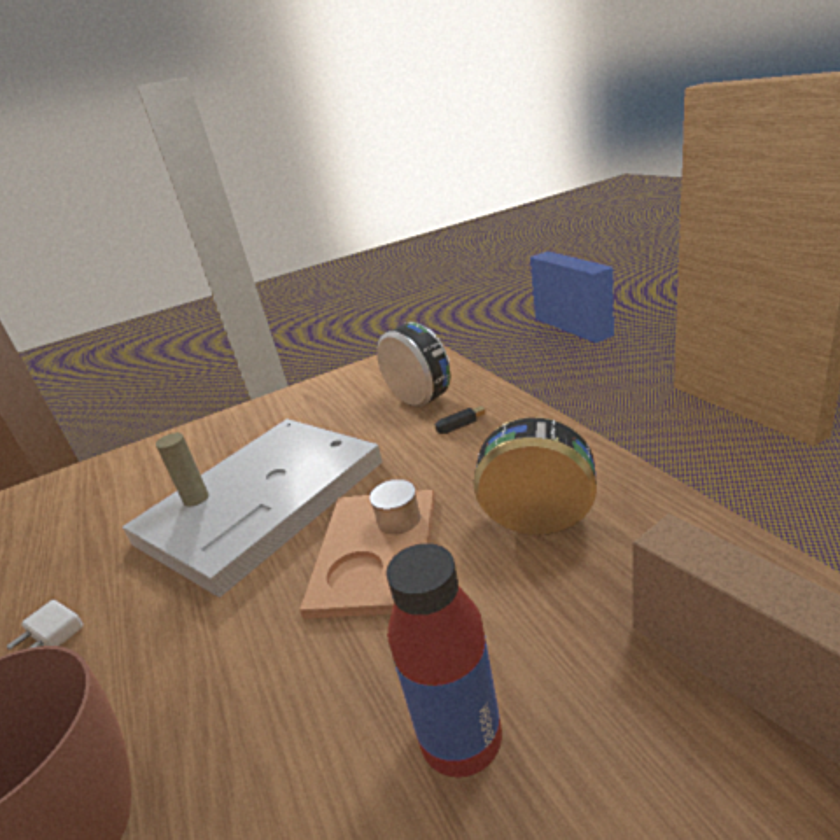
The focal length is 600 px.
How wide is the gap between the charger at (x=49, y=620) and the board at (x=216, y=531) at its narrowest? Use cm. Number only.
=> 6.8
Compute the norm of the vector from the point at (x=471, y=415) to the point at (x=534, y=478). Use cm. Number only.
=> 18.5
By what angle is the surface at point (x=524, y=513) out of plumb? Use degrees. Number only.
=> 0
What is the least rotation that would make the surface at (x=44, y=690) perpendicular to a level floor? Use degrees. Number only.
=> 5
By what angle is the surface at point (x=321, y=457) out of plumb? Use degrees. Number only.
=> 90
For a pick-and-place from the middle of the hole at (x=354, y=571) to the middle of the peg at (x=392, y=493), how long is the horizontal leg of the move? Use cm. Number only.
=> 5.9
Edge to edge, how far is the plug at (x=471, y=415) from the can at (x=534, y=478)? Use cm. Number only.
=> 12.7
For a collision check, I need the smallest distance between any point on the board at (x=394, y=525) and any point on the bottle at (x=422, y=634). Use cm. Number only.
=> 6.8
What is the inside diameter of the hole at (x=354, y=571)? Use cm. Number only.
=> 4.1
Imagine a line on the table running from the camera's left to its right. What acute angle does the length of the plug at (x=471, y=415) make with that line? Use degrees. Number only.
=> 25
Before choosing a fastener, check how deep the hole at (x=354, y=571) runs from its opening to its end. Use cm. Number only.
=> 0.6
